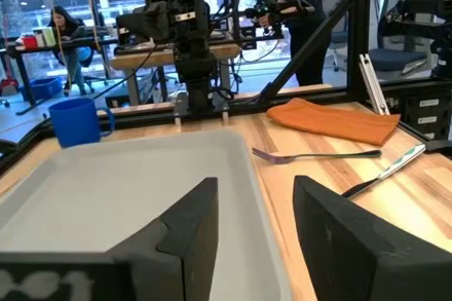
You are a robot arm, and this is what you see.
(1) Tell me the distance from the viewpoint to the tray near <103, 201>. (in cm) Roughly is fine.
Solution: 47
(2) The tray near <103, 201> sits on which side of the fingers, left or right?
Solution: left
